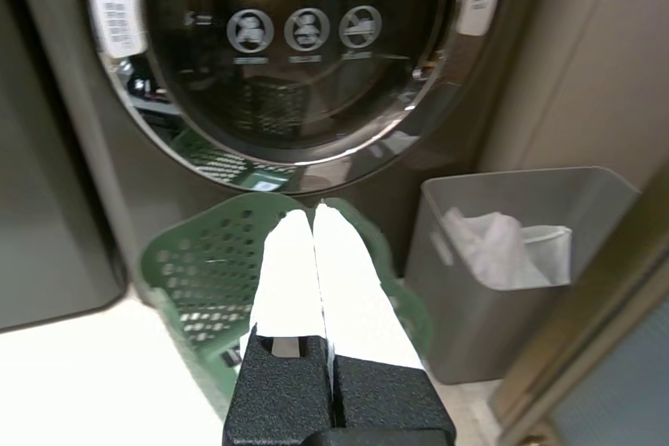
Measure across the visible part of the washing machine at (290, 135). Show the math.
Real size ≈ 67.3 cm
Edges: (78, 135), (484, 135)
Size in pixels = 484 - 78 = 406 px
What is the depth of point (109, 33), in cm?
51.9
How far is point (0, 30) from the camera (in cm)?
53.5
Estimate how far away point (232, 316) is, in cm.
84.9
